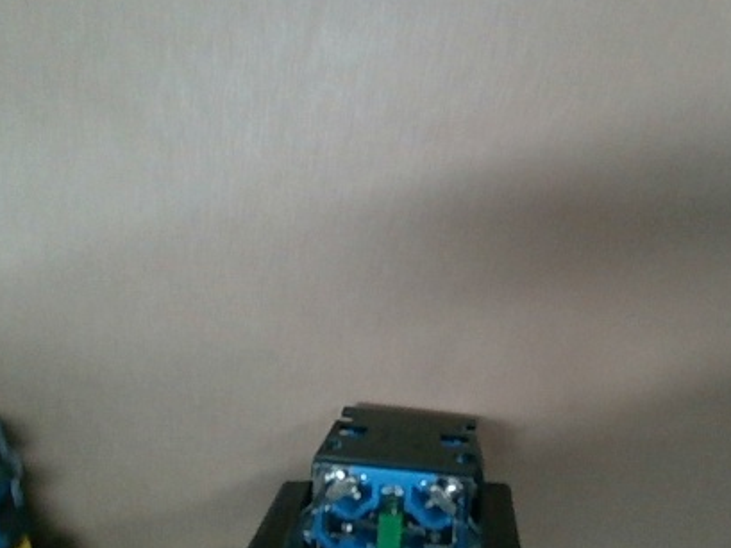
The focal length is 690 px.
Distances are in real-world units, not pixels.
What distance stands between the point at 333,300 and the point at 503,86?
63mm

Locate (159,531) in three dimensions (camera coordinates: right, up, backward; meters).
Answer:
(-0.054, -0.068, -0.189)

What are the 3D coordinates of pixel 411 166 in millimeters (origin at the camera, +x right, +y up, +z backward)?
(11, 24, -156)

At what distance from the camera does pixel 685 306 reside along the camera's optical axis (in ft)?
0.489

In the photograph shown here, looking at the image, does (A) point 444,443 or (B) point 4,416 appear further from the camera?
(B) point 4,416

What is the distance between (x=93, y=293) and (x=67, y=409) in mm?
33

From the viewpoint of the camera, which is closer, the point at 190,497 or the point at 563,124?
the point at 563,124

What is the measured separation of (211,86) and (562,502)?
128 mm

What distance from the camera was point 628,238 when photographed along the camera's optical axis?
0.149 m

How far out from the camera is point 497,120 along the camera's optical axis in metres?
0.150

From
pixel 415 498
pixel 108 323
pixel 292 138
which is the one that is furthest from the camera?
pixel 108 323

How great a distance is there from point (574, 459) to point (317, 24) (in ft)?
0.383

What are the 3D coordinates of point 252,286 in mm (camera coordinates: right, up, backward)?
(-26, -3, -169)

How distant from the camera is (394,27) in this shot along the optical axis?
0.495ft

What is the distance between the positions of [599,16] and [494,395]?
0.088m

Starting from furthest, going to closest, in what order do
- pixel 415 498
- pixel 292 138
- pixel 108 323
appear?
pixel 108 323, pixel 292 138, pixel 415 498

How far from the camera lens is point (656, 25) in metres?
0.140

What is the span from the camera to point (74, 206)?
176 mm

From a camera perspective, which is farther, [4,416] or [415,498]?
[4,416]

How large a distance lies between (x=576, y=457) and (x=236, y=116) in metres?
0.113

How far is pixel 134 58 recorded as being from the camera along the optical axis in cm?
16.5

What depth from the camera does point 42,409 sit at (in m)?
0.189

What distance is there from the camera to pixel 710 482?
155 mm
